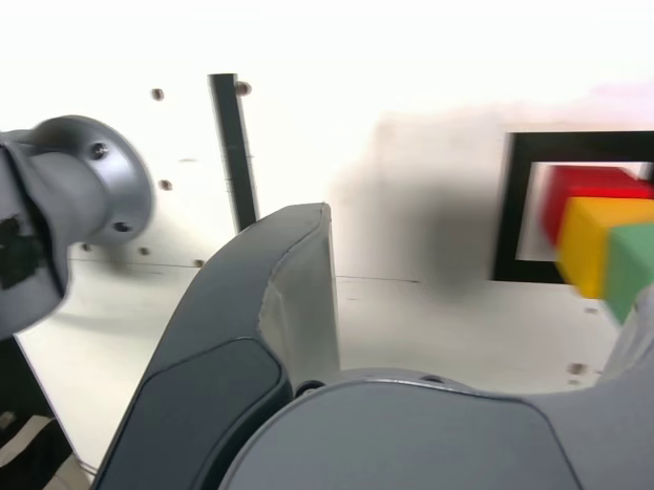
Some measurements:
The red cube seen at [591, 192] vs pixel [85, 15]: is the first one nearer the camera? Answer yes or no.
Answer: Yes
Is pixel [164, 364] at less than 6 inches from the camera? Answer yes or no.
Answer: Yes
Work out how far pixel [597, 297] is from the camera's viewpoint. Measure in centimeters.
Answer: Looks like 20 centimeters.
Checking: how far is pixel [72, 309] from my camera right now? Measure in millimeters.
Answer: I'd estimate 400 millimeters.
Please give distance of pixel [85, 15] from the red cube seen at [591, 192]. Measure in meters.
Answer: Estimated: 0.33 meters.
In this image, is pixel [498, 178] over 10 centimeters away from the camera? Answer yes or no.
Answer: Yes
